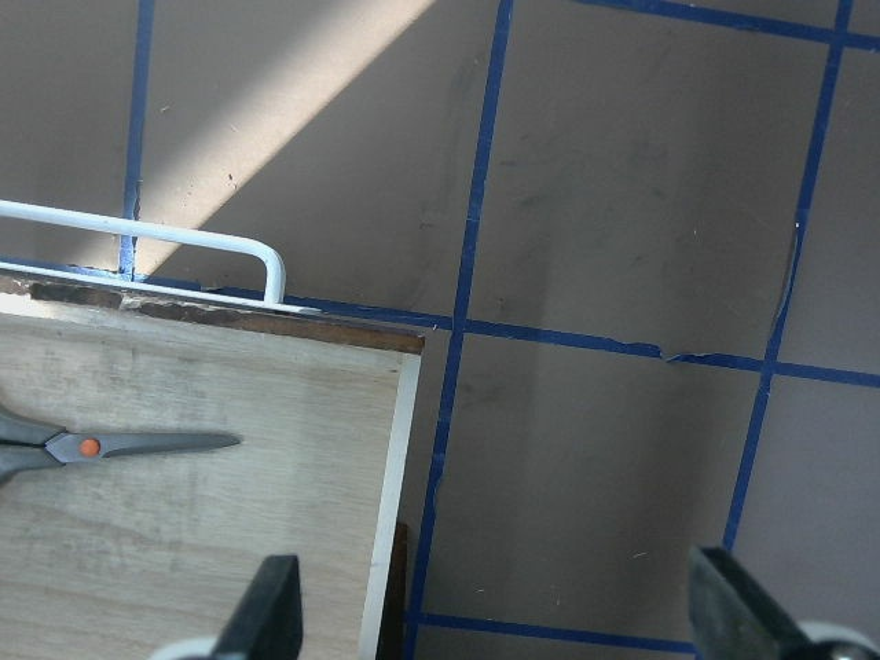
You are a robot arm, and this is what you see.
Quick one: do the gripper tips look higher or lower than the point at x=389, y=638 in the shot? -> In the shot, the gripper tips appear higher than the point at x=389, y=638.
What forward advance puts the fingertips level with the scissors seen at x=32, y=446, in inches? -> Estimated 7.1 inches.
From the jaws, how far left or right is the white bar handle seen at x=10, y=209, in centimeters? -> Roughly 22.7 centimeters to the left.
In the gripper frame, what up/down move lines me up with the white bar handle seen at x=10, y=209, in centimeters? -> It's 10.2 centimeters up.
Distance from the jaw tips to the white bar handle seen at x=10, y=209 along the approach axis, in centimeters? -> 16.2 centimeters from the fingertips.
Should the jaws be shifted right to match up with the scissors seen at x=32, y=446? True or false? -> false
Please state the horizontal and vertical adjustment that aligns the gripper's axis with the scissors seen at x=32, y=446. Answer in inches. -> It's 9.3 inches to the left and 0.9 inches down.
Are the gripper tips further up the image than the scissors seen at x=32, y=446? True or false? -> False.
